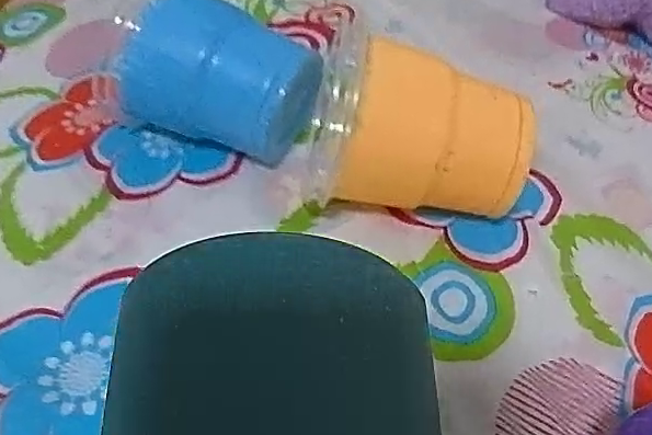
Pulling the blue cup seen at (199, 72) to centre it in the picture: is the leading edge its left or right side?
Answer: right
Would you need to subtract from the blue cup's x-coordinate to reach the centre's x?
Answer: no
